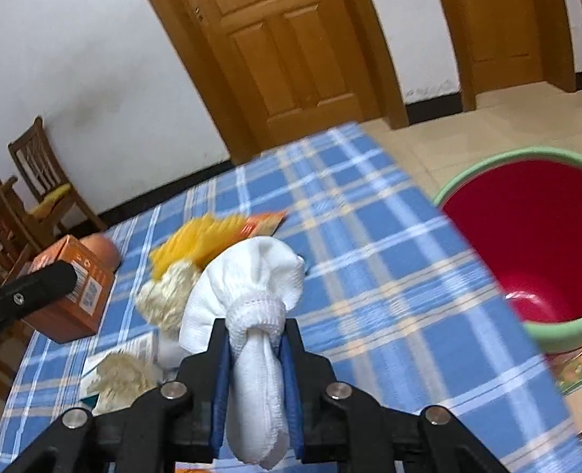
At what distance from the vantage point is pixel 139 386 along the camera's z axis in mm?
194

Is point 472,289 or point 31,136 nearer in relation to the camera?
point 472,289

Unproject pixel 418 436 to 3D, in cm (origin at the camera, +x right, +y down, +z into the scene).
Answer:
(3.3, 4.9, 6.7)

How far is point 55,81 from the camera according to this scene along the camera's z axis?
1.356 meters

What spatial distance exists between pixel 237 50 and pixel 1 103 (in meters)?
1.562

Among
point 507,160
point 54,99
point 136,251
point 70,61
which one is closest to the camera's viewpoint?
point 507,160

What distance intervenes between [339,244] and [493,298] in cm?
14.5

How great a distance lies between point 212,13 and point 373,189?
1678 millimetres

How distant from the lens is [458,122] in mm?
1503

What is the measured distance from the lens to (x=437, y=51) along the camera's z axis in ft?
4.500

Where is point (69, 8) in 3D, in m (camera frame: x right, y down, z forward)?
(-1.106, -1.228, 1.113)

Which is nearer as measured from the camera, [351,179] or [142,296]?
[142,296]

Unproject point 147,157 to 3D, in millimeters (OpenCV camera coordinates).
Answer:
(-817, -464, 1734)

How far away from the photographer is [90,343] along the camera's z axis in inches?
12.14

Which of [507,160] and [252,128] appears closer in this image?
[507,160]

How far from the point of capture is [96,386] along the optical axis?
198 millimetres

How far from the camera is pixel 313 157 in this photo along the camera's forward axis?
43.9cm

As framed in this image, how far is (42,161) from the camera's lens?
156.5 centimetres

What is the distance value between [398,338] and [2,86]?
2.372 metres

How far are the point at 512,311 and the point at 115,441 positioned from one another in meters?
0.231

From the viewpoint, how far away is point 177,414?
0.069 meters

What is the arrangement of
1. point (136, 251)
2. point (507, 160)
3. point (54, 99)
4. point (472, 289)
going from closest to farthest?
point (472, 289)
point (507, 160)
point (136, 251)
point (54, 99)

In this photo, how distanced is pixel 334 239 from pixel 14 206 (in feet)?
4.661
